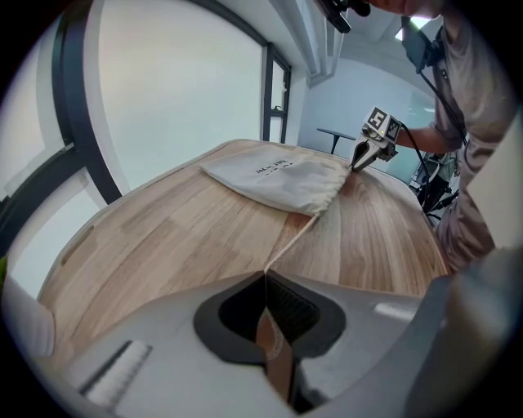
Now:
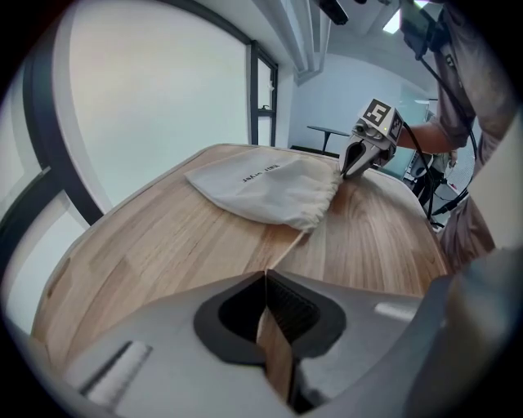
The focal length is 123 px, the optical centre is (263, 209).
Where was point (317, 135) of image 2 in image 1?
[326, 138]
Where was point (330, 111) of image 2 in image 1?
[340, 115]
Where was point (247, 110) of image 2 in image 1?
[260, 110]
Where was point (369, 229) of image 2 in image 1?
[372, 207]
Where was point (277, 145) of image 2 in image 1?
[289, 144]
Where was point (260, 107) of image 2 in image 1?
[272, 107]
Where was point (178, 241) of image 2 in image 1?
[230, 203]
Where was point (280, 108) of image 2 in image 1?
[292, 110]
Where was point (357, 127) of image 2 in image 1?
[363, 130]
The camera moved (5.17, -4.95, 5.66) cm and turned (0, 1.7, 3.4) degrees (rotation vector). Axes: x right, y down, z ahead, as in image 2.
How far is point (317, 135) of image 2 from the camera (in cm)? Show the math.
Match in image 1: (326, 138)
Lens distortion: too large to triangulate
Depth ≈ 251.6 cm
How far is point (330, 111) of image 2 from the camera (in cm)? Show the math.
Match in image 1: (340, 115)
Lens distortion: too large to triangulate
Depth ≈ 207.8 cm
